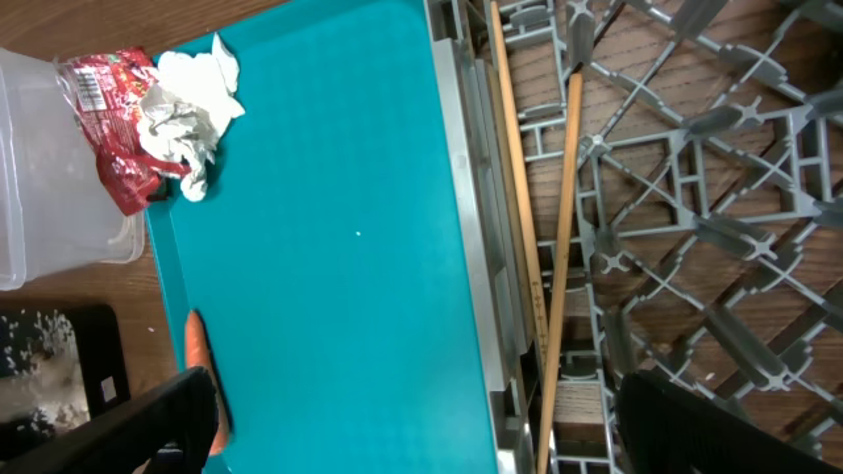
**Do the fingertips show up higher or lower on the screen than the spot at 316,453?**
higher

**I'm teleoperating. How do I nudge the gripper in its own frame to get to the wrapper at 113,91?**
10.0 inches left, then 1.3 inches up, then 11.7 inches forward

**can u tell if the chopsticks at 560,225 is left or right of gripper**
right

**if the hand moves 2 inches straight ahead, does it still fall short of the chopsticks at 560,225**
yes

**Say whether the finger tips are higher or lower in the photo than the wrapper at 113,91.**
lower

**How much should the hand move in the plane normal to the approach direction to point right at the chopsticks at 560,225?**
3.1 inches right, then 0.9 inches down

